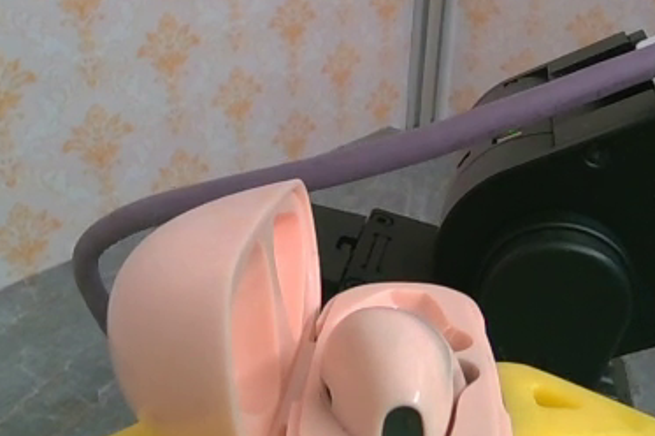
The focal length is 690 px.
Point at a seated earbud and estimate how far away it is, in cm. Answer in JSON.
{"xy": [390, 373], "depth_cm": 5.7}
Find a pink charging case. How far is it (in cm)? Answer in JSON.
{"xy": [218, 331], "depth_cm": 5.4}
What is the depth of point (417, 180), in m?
0.736
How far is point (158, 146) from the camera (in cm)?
60.7
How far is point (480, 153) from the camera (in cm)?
17.1
